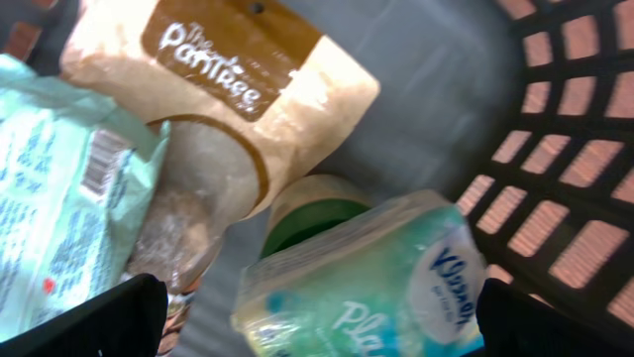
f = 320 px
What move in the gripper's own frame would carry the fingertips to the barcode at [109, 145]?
Left: 83 mm / up: 28 mm / forward: 50 mm
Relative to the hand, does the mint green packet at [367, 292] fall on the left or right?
right
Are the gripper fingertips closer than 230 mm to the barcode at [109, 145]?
Yes
